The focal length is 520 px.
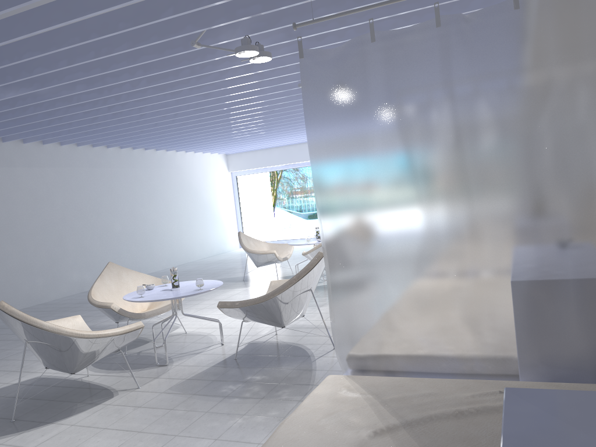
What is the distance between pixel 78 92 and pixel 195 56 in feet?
4.54

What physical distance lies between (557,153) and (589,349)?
2.53 feet

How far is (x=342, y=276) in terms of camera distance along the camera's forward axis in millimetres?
2397

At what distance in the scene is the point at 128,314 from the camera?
14.8ft

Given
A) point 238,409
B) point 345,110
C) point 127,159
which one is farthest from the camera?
point 127,159

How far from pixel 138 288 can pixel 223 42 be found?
205cm

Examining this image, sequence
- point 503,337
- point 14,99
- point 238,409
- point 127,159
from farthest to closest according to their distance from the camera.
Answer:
point 127,159 > point 14,99 > point 238,409 > point 503,337

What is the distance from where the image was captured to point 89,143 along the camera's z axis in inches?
343

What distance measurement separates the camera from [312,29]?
409 centimetres

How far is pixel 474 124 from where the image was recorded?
208cm

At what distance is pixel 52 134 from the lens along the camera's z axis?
7.61 meters

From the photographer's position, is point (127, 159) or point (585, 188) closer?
point (585, 188)

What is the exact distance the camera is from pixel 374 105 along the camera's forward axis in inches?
89.1

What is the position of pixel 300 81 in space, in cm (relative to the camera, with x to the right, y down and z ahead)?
(2, -165, 603)

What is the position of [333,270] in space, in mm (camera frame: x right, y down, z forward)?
(164, 218, 2403)

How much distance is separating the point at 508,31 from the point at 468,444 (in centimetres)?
151

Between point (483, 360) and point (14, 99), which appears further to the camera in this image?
point (14, 99)

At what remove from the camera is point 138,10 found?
346 centimetres

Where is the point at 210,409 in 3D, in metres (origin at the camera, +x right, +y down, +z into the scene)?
(-0.52, 1.10, 3.06)

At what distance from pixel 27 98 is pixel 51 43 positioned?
187cm

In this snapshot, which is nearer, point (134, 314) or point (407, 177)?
point (407, 177)

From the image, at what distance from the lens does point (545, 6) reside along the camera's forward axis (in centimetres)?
196

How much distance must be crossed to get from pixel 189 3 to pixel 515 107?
2.23 metres
